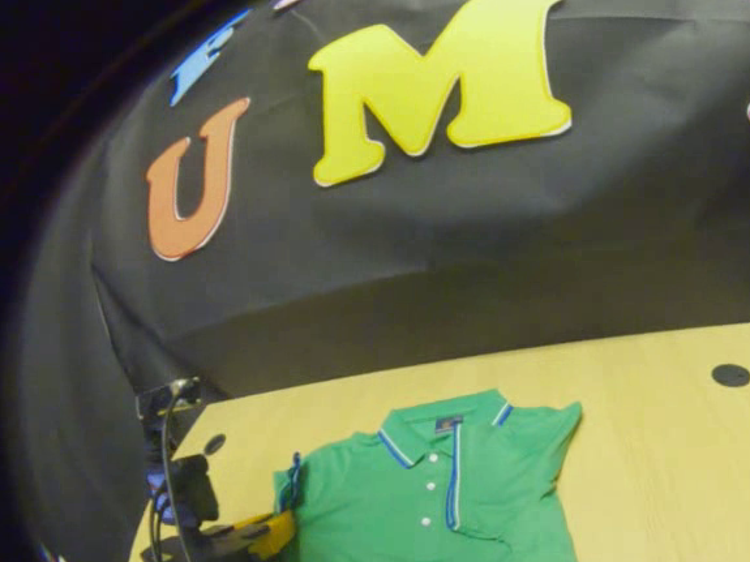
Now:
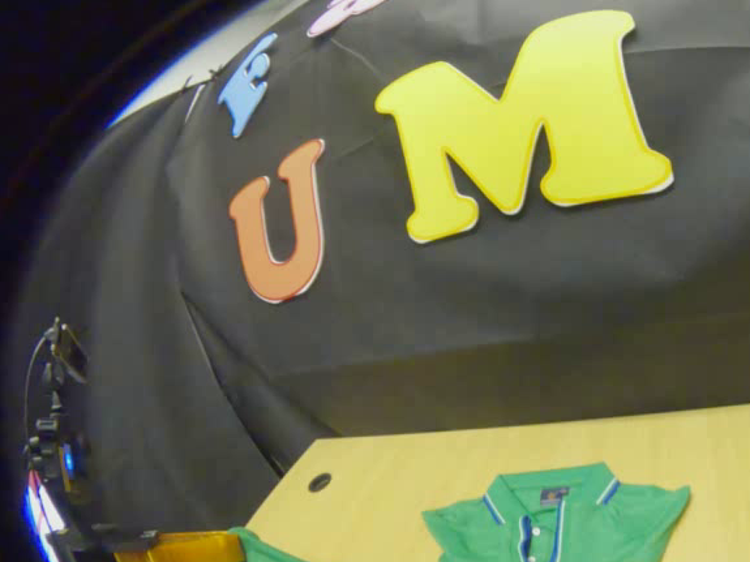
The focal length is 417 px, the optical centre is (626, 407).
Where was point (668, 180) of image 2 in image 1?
[566, 125]
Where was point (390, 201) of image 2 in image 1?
[302, 151]
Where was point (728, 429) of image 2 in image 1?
[612, 358]
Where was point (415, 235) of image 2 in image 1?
[320, 179]
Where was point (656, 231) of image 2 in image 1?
[550, 169]
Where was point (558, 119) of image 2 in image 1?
[475, 72]
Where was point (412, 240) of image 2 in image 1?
[317, 184]
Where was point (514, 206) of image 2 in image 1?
[419, 148]
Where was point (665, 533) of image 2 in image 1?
[561, 447]
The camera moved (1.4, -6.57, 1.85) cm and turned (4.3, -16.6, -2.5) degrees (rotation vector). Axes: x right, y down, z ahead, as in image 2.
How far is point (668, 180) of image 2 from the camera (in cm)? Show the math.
Match in image 1: (566, 125)
Lens distortion: too large to triangulate
Estimated depth ≈ 37.3 cm
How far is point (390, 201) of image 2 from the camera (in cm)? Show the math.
Match in image 1: (302, 151)
Lens distortion: too large to triangulate
Estimated depth ≈ 41.7 cm
